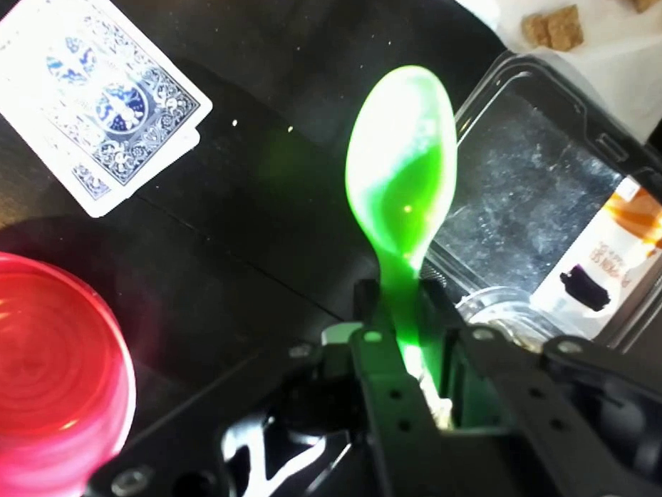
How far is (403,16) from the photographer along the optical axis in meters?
0.27

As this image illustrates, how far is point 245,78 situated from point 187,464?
207 mm

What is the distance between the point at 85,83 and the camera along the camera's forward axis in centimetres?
23.8

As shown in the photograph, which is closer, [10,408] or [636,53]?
[10,408]

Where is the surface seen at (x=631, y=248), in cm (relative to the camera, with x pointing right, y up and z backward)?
(17.6, 0.0, -31.5)

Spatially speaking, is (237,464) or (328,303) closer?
(237,464)

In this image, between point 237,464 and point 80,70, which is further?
point 80,70

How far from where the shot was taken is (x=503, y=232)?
297 millimetres

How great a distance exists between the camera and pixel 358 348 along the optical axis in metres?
0.12

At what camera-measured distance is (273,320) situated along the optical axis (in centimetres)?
27.9

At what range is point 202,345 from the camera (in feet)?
0.90

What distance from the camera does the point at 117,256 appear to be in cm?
25.6

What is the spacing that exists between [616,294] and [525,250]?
0.07 m

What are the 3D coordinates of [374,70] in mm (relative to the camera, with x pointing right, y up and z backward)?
(22, 90, -267)

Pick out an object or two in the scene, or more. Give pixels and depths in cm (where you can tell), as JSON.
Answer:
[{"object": "green plastic spoon", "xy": [402, 208], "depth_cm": 15.5}, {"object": "printed label", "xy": [603, 257], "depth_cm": 31.2}, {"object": "clear plastic lid", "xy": [511, 179]}]

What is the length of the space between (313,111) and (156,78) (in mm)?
77

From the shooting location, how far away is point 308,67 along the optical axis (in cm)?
25.9

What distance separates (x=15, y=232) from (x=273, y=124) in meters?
0.14
